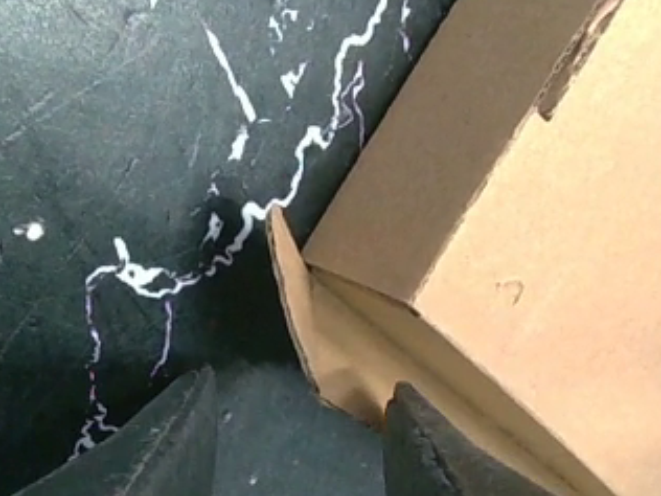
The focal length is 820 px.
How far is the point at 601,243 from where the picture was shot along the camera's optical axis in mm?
162

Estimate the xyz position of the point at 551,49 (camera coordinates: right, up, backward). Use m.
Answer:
(0.038, 0.034, -0.143)

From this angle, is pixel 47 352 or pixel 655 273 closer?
pixel 47 352

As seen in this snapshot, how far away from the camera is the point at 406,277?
13.5cm

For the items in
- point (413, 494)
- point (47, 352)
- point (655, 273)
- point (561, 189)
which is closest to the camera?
point (413, 494)

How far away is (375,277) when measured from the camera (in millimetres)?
139

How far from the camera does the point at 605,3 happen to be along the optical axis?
0.477 feet

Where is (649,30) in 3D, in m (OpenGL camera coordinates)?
(0.058, 0.040, -0.154)

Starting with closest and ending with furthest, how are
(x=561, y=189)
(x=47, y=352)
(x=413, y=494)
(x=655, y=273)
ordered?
(x=413, y=494)
(x=47, y=352)
(x=561, y=189)
(x=655, y=273)

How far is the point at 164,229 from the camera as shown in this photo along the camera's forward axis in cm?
13.6

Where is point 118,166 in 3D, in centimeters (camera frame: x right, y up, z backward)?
(-3.3, 1.3, -12.8)

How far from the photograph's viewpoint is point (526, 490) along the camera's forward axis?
0.306ft

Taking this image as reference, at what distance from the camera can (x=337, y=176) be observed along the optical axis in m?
0.158

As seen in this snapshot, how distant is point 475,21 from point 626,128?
0.035 m

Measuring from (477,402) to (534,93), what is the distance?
6.5 centimetres

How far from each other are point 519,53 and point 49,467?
107 mm

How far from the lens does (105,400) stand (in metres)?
0.137

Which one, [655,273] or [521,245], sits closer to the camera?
[521,245]

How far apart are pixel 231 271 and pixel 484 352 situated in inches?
1.88

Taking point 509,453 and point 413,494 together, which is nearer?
point 413,494

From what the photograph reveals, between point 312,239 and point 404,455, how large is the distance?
0.164ft

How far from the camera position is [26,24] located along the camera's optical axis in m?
0.115

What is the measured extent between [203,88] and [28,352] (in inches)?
1.99
